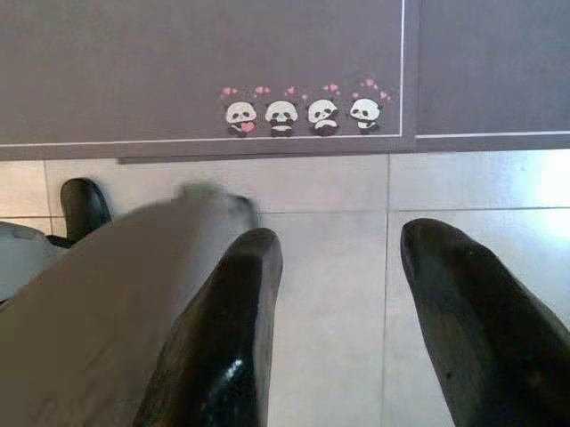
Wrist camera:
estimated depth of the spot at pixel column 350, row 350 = 0.659 m.
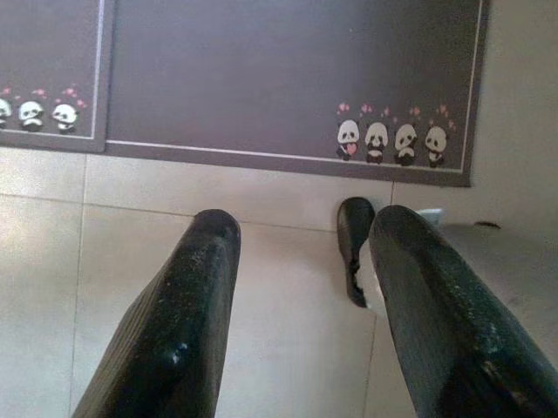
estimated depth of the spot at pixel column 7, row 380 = 0.713 m.
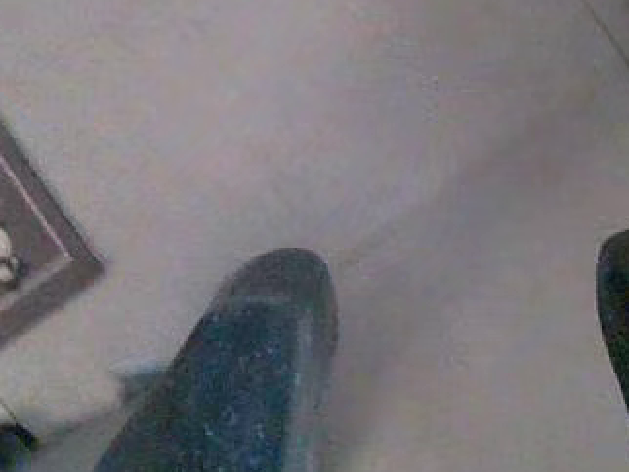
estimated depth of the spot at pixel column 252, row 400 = 0.066 m.
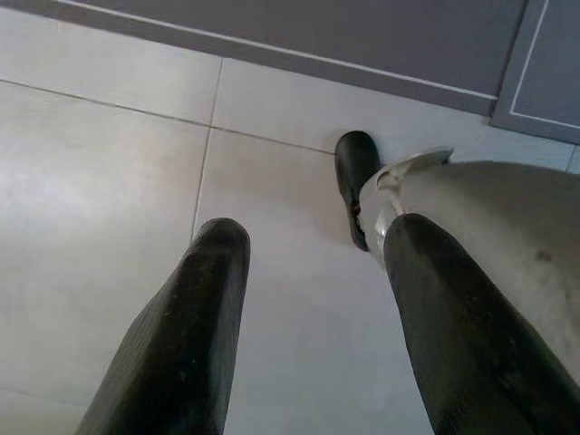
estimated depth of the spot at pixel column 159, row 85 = 0.607 m.
